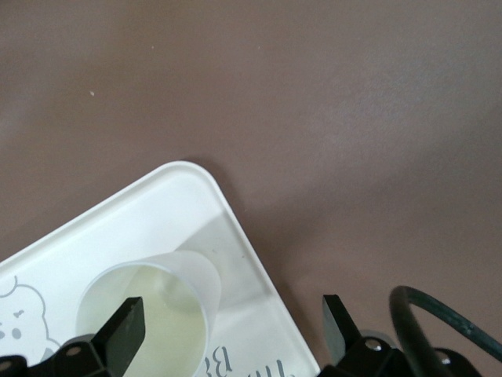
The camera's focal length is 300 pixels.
To tow the cup at (173, 320) toward the nearer side edge of the picture, do you pull it right?
Answer: no
Would shifting the gripper slightly leftward, as seen by the camera, bring it nearer to the cup at (173, 320)?
Answer: yes
